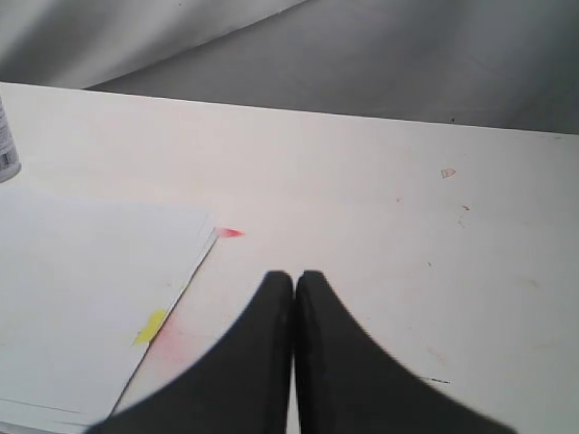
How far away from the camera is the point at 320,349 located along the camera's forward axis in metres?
0.083

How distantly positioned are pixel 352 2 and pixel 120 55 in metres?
0.464

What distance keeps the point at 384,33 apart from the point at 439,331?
652mm

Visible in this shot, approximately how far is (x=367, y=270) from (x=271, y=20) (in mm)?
636

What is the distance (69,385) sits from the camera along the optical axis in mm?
323

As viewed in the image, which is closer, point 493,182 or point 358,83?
point 493,182

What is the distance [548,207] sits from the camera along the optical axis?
1.633 feet

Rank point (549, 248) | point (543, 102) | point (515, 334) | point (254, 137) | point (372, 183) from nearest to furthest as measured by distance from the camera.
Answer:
point (515, 334) < point (549, 248) < point (372, 183) < point (254, 137) < point (543, 102)

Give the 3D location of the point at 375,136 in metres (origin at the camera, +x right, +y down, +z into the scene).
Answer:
(0.105, -0.098, 0.626)

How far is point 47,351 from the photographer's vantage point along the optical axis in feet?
1.130

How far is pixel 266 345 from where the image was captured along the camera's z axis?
0.274 feet

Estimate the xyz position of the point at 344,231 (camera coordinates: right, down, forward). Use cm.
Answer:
(4.9, 1.3, 46.2)

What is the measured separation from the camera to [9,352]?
34.3 cm

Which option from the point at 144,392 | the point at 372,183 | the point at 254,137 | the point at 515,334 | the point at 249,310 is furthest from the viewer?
the point at 254,137

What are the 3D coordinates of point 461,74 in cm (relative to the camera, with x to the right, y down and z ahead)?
(29.9, -24.8, 88.7)

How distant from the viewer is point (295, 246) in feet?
1.450

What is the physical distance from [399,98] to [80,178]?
0.609m

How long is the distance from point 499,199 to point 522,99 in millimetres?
462

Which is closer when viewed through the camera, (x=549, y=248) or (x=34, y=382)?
(x=34, y=382)

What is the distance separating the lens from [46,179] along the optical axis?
1.740 feet

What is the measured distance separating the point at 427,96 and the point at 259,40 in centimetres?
32.3

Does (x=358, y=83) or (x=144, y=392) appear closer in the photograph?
(x=144, y=392)

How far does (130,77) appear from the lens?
1.027 m
